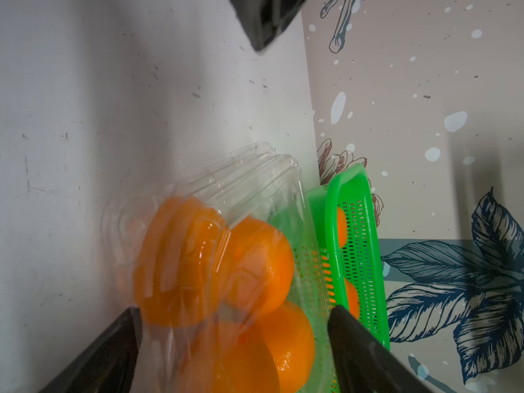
the green basket at pixel (353,262) L-R distance from jaws - right: 23 cm
fingertip plane to the green basket at pixel (353,262) - 28 cm
